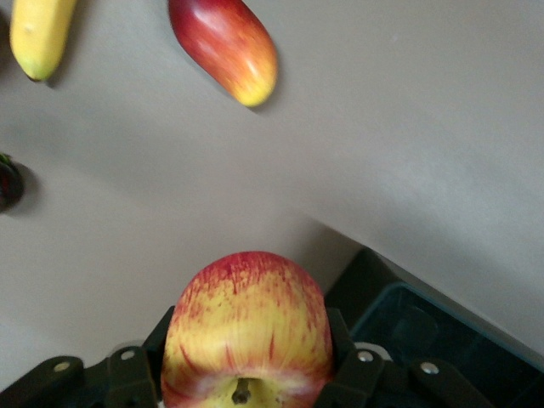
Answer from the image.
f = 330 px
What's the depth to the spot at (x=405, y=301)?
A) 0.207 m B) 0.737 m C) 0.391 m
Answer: C) 0.391 m
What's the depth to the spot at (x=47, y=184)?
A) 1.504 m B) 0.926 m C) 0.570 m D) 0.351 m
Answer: D) 0.351 m
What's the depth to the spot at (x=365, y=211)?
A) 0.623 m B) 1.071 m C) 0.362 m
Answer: C) 0.362 m
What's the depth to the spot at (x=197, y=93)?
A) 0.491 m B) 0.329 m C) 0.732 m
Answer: B) 0.329 m
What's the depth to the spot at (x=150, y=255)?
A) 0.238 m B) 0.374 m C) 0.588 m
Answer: B) 0.374 m
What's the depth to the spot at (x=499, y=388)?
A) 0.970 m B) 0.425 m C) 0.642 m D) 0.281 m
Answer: B) 0.425 m
